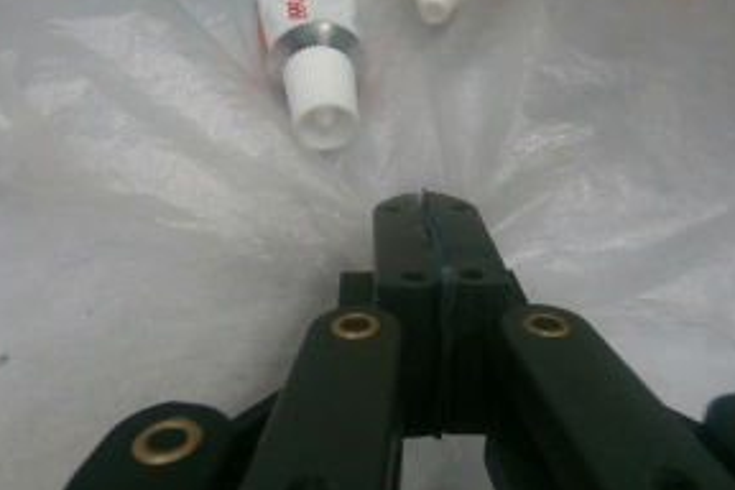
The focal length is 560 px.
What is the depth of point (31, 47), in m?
0.125
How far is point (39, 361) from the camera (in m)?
0.097
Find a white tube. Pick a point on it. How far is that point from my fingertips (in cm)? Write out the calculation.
Where the fingertips would meet: at (415, 254), depth ~ 10.8 cm
White tube: at (333, 123), depth ~ 11.6 cm
Ahead = object depth - fingertip depth = 11.6 - 10.8 = 0.8 cm
Right of the fingertips ~ -1.7 cm
Down from the fingertips ~ -2.8 cm
Total distance = sqrt(ahead**2 + right**2 + down**2) = sqrt(0.8**2 + (-1.7)**2 + (-2.8)**2) = 3.4 cm
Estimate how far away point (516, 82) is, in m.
0.133
